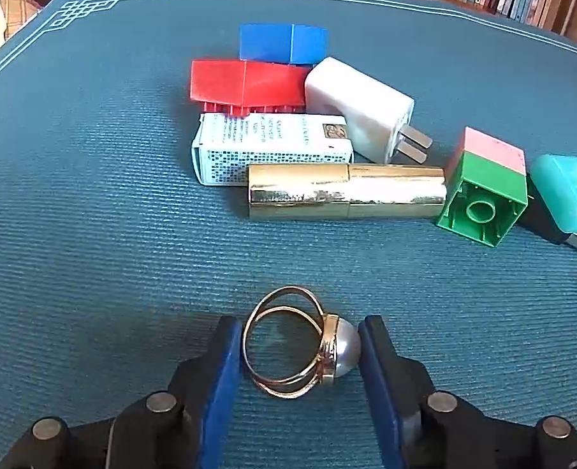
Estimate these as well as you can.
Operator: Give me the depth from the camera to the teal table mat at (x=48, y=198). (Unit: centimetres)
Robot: 16.0 centimetres.
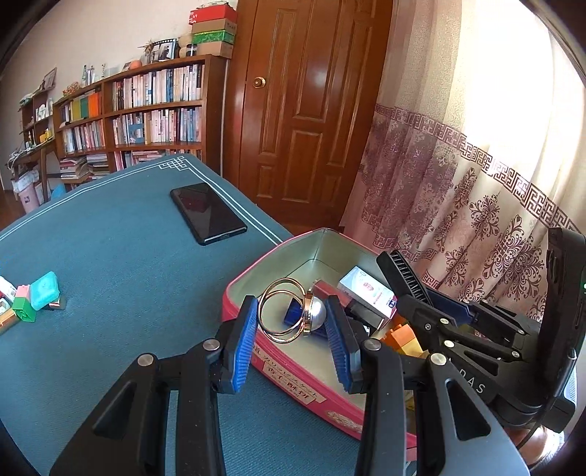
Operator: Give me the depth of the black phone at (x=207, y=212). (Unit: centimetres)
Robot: 33.5 centimetres.
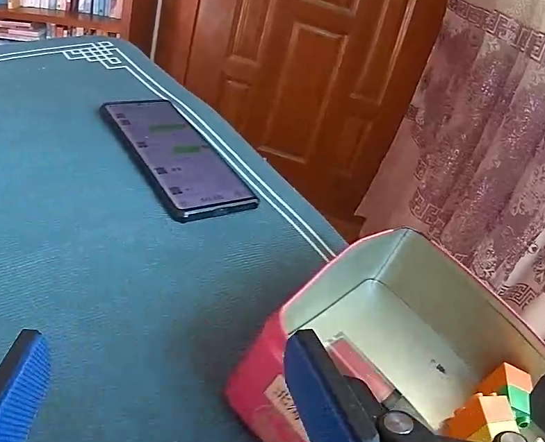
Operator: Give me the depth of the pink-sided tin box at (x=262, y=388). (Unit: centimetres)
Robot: 18.4 centimetres.
